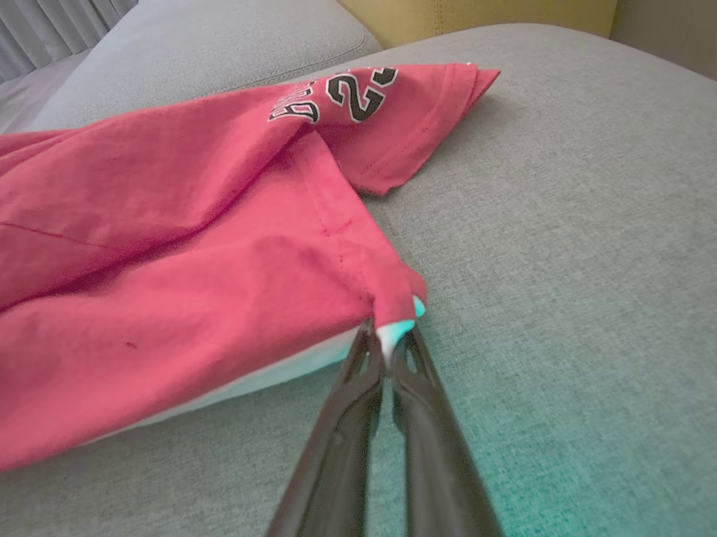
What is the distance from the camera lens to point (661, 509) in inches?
3.42

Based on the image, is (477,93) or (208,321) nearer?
(208,321)

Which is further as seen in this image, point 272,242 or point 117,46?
point 117,46

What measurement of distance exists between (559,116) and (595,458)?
7.52 inches

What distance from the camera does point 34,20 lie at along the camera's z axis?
2.721 meters

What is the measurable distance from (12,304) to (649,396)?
0.229 m

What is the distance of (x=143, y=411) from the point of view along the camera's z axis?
0.381ft

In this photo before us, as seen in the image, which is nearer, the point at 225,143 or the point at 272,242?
the point at 272,242

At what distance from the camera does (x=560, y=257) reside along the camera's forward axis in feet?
0.475

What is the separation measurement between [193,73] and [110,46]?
1.124ft

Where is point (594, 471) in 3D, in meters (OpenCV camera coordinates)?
(0.068, 0.059, 0.096)

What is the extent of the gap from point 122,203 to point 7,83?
3.819 meters

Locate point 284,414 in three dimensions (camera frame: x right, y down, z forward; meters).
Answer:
(-0.025, 0.050, 0.125)

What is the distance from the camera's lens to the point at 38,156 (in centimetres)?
16.2

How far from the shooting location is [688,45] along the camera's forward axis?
0.457 metres

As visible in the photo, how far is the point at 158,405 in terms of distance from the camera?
116 millimetres

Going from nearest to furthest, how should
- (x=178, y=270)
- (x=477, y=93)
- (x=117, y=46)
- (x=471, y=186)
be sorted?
(x=178, y=270) → (x=471, y=186) → (x=477, y=93) → (x=117, y=46)

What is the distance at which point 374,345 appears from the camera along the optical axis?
94 mm

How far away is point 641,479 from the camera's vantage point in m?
0.092

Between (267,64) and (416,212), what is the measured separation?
436mm

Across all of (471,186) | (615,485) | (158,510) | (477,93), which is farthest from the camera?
(477,93)

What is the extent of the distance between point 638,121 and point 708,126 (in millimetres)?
36

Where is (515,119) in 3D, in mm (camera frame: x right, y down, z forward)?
(93, -88, 218)
